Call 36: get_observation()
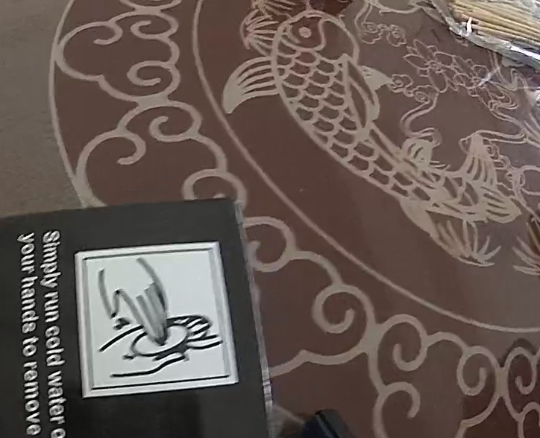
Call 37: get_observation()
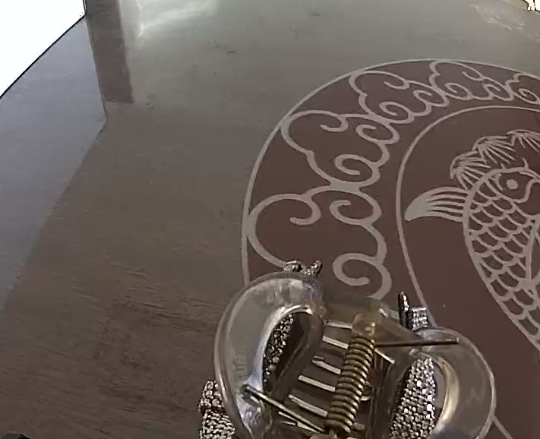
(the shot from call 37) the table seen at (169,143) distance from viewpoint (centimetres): 19
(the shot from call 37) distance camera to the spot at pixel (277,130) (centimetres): 20
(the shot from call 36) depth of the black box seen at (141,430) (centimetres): 8
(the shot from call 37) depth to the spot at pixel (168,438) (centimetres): 11
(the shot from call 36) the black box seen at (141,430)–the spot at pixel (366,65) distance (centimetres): 17
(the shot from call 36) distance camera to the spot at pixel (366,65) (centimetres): 19
